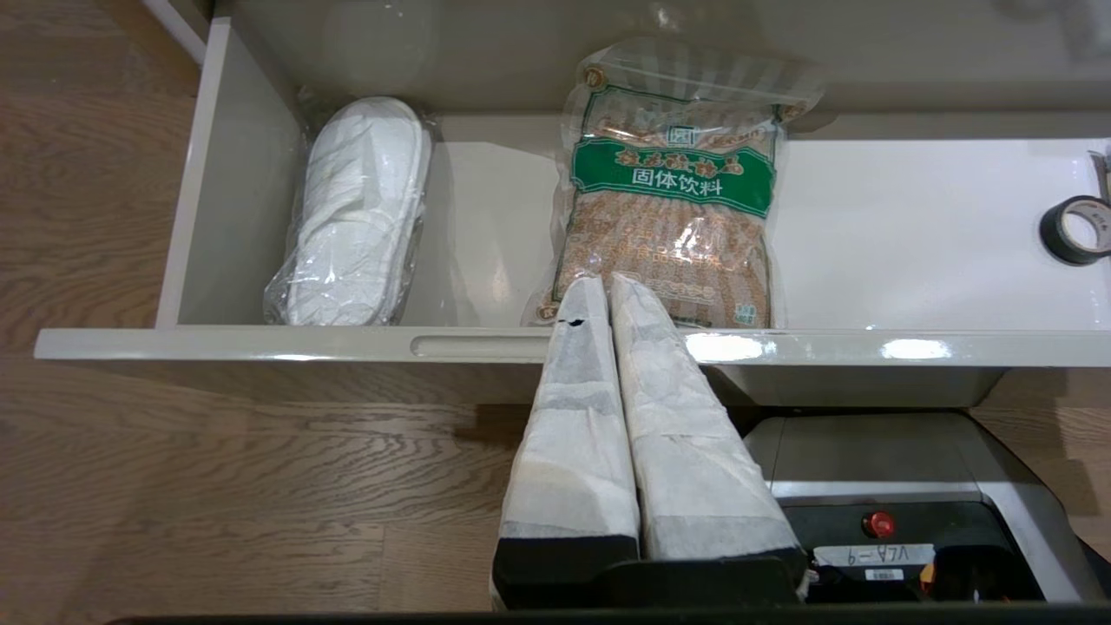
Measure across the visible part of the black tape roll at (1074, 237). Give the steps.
Actual span ≈ 6.9 cm
Opposite edges: (1074, 196), (1074, 264)
Apparent span = 264 - 196 = 68 px
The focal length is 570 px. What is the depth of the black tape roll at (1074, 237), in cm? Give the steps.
Distance from the camera = focal length · actual span / apparent span = 570 · 6.9 / 68 = 57.8 cm
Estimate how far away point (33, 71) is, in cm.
109.9
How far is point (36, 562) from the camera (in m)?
0.87
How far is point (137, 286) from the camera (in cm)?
98.3
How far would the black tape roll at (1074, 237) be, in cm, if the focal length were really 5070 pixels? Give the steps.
Distance from the camera = focal length · actual span / apparent span = 5070 · 6.9 / 68 = 514.5 cm
